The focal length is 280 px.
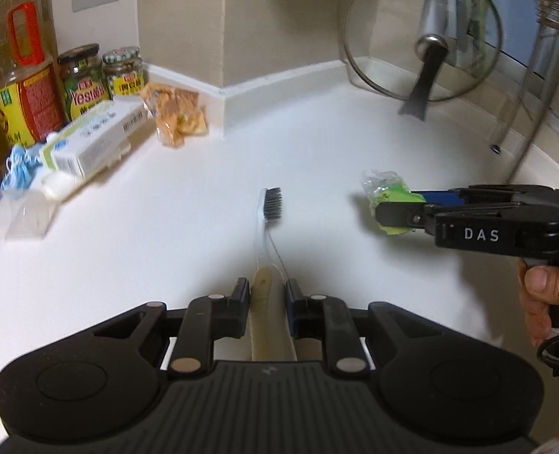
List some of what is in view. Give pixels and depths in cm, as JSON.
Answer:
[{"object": "toothbrush", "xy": [272, 207], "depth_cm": 24.5}, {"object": "white table", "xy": [162, 248], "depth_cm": 21.9}]

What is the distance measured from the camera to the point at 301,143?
346mm

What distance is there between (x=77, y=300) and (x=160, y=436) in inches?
7.64

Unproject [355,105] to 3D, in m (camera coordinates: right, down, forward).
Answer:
(0.138, -0.215, 0.460)

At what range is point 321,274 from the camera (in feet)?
0.725

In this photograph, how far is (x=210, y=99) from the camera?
313 millimetres

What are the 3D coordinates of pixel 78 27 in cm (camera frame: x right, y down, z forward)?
(-29.6, -29.3, 25.7)

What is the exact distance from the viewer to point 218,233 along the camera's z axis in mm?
237

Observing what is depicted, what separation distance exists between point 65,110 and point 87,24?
0.460ft

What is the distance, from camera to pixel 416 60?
1.660ft

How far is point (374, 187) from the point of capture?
0.222 metres

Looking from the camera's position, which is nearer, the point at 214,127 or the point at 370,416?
the point at 370,416

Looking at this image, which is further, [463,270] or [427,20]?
[427,20]

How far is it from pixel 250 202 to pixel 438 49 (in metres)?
0.416

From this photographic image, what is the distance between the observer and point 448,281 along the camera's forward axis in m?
0.228

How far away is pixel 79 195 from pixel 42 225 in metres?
0.054

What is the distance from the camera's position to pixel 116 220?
9.12 inches

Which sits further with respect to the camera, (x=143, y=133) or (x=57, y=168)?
(x=143, y=133)
